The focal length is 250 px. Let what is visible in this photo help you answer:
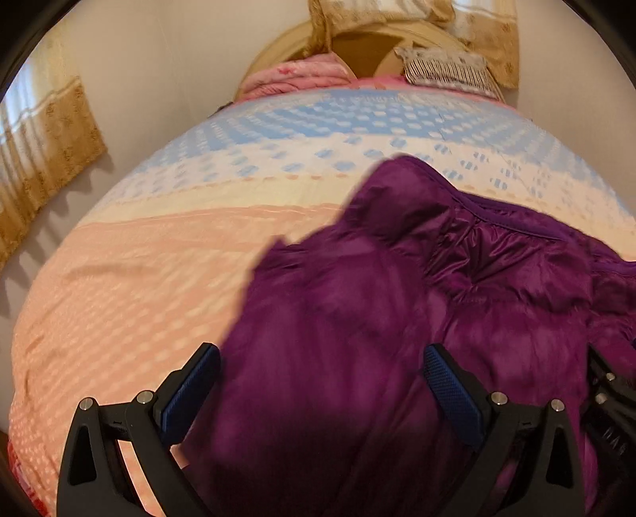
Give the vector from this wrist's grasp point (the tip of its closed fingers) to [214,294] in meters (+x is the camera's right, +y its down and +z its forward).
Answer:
(-0.087, -0.018, 0.059)

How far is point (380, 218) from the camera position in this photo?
0.463 ft

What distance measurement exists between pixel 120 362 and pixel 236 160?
0.36m

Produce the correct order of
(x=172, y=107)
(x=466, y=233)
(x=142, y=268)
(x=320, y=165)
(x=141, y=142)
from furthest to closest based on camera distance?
(x=172, y=107), (x=141, y=142), (x=320, y=165), (x=142, y=268), (x=466, y=233)

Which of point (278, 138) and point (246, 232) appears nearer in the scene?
point (246, 232)

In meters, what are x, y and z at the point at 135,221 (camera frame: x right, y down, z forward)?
(-0.302, -0.085, 0.309)

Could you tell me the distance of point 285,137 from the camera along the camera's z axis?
0.42 metres

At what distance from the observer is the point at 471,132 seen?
1.291ft

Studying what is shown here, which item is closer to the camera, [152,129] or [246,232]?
[246,232]

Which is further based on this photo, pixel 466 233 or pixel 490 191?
pixel 490 191

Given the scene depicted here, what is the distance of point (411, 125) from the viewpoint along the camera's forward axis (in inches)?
16.15

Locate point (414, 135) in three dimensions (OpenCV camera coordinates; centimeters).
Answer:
(17.0, -25.0, 36.9)

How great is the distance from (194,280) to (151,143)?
1858 mm

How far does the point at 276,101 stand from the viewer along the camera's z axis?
0.80 meters

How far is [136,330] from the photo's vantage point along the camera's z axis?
16.9cm

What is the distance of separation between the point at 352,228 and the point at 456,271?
0.226 ft

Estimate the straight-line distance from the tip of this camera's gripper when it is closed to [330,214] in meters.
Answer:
0.14

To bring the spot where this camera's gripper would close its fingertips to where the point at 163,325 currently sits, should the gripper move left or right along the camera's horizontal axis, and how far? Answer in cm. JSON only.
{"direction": "left", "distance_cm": 13.2}

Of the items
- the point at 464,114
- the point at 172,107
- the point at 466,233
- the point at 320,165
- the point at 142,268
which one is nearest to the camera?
the point at 466,233

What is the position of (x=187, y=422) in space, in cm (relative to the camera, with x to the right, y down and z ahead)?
(-4.6, 5.1, 6.4)

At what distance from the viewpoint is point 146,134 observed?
1217 millimetres

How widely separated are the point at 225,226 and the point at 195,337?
13.3cm

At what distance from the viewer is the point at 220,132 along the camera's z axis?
58.3 cm

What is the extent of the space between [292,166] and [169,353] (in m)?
0.28

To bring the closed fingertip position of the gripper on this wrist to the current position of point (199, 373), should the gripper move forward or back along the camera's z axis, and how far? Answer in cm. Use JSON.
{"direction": "back", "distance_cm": 5.0}

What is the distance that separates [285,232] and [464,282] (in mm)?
164

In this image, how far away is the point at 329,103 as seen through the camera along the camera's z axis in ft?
2.01
